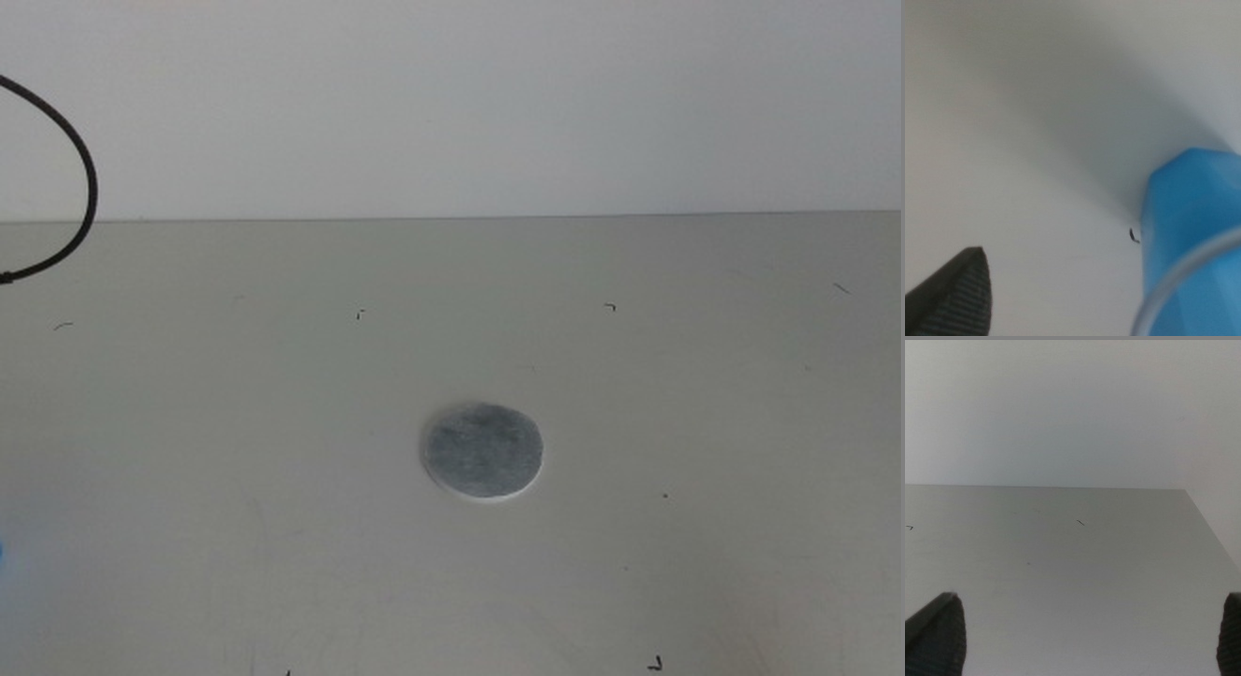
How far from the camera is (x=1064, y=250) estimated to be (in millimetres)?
180

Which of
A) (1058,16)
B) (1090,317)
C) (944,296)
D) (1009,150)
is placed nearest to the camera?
(944,296)

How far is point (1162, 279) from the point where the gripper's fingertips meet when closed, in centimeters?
5.5

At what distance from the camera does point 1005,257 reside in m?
0.182

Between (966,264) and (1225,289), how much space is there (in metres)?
0.123

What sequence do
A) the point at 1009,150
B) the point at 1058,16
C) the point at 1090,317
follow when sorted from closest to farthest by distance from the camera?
the point at 1058,16
the point at 1009,150
the point at 1090,317

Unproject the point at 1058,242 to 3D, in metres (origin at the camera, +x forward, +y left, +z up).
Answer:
(0.179, 0.006, -0.031)

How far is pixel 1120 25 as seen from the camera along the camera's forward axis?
5.76 inches

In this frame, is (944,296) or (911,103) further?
(911,103)

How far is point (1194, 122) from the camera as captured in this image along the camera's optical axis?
158 mm

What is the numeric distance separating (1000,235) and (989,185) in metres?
0.023

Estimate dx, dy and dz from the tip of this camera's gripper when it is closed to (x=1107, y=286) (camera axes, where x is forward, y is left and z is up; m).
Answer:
(0.067, -0.001, -0.021)

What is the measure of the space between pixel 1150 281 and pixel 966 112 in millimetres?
101

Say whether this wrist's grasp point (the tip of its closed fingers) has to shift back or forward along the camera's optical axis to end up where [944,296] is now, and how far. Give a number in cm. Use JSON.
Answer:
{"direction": "back", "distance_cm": 2.4}

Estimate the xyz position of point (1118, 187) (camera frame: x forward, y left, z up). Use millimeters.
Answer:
(168, -18, -8)

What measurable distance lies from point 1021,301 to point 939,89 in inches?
3.78

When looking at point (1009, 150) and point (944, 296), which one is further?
point (1009, 150)

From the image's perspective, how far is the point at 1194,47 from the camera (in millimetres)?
148

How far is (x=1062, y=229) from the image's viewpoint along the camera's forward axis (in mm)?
177

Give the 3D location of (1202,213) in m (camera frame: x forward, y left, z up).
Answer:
(0.158, -0.049, -0.017)

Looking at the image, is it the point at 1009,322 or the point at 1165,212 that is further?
the point at 1009,322

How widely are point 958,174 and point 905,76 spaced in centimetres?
4.0

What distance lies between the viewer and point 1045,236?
0.179 m

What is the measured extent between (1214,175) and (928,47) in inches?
4.48

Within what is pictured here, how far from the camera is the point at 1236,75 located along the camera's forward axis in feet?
0.494

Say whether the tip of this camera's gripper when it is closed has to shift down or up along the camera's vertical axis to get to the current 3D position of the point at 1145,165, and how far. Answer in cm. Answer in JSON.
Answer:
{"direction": "up", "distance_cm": 3.2}

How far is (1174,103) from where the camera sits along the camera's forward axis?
15.5cm
